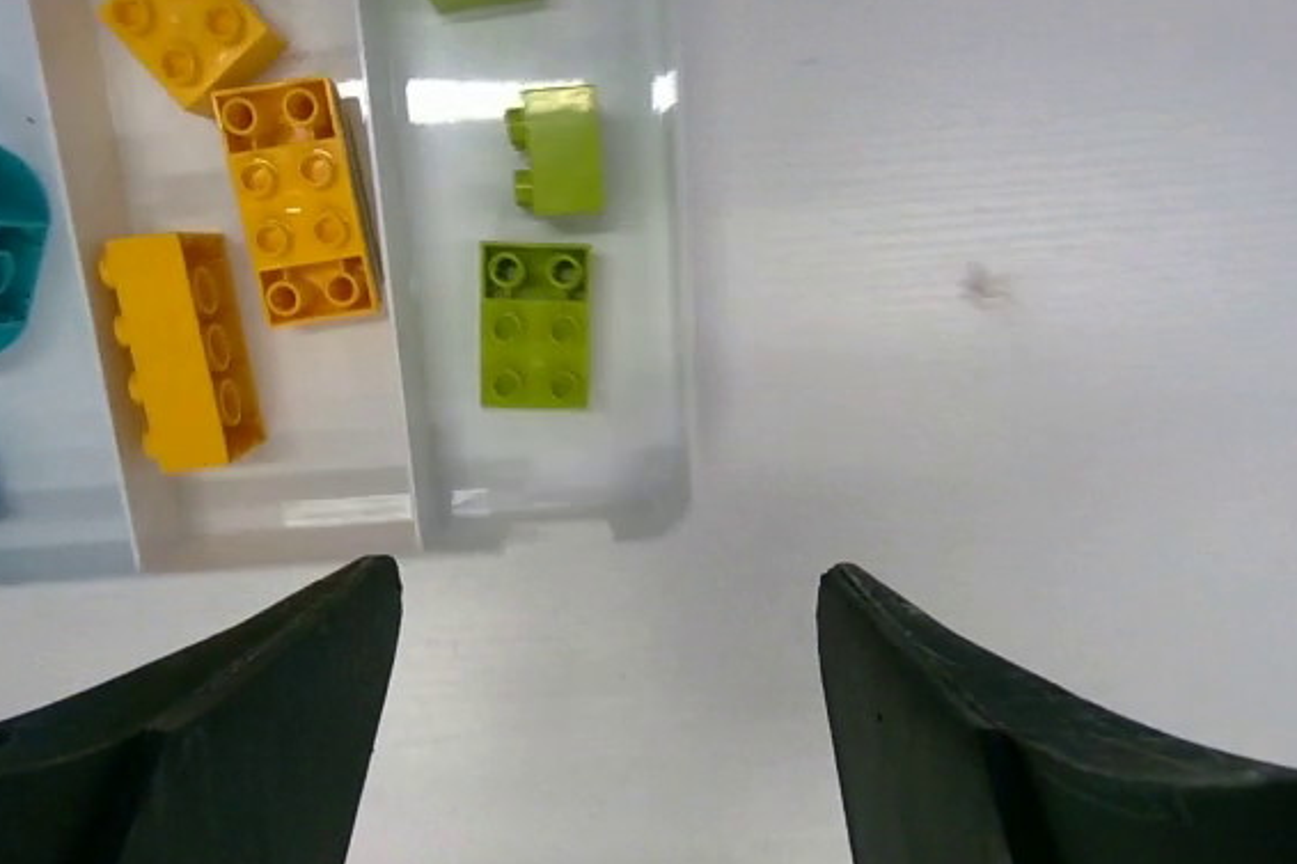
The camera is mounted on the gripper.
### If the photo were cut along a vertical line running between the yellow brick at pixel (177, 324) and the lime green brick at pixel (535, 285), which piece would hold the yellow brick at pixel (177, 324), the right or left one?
Left

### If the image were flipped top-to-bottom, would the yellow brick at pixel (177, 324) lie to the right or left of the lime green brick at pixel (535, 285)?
Left

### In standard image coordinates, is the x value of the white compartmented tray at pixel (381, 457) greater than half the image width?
No

